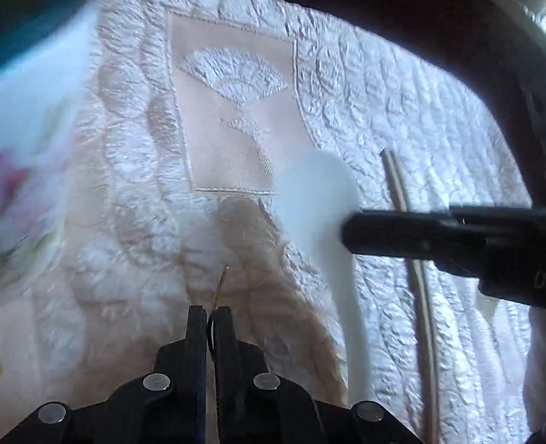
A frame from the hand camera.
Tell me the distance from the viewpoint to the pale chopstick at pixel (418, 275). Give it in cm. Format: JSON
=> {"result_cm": 21.6}
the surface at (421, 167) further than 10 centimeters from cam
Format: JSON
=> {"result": true}
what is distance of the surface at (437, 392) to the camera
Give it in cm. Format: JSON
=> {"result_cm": 18.3}
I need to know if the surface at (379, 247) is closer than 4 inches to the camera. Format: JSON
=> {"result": false}
